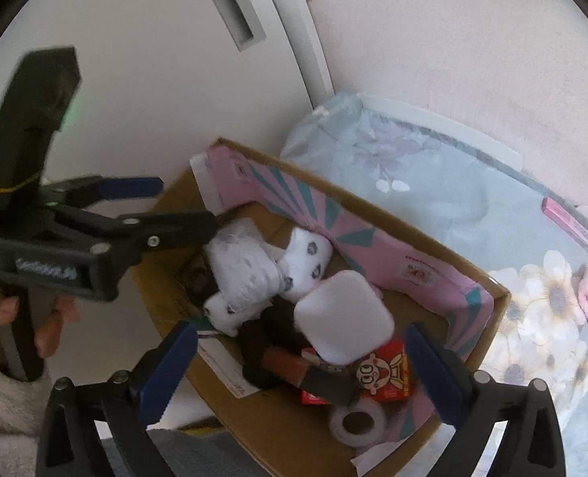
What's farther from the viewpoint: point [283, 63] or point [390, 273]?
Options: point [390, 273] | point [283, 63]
point [283, 63]
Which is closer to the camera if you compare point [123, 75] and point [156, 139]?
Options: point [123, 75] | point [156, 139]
point [123, 75]
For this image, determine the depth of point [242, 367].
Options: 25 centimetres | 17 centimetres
17 centimetres
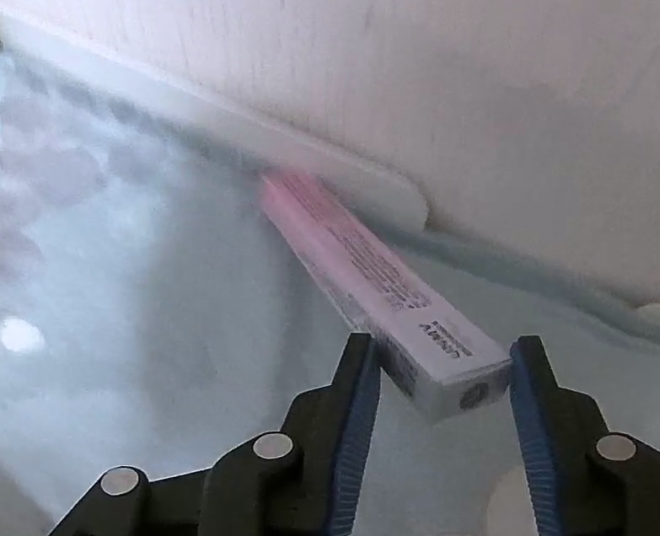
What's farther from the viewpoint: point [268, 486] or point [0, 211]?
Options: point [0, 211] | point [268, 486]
point [0, 211]
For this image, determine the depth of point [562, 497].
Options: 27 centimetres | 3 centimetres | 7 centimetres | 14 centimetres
7 centimetres
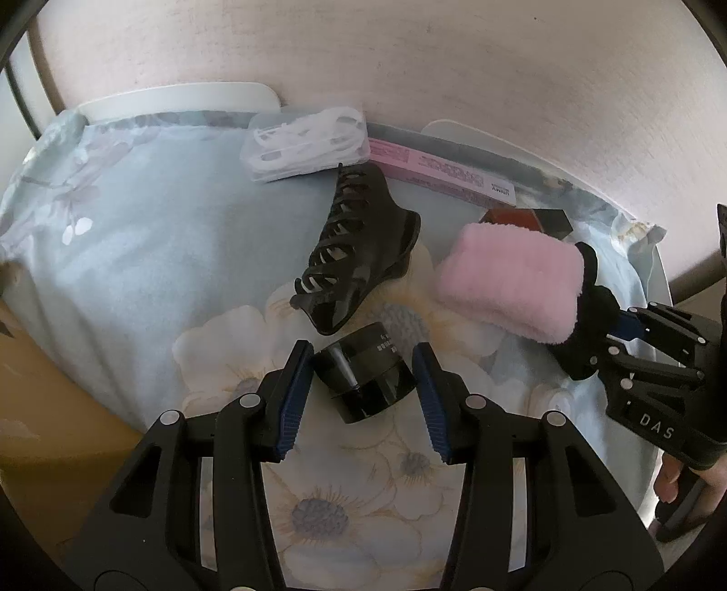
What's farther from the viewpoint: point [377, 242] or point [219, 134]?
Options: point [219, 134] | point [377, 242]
point [219, 134]
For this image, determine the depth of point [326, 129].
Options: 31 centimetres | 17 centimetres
17 centimetres
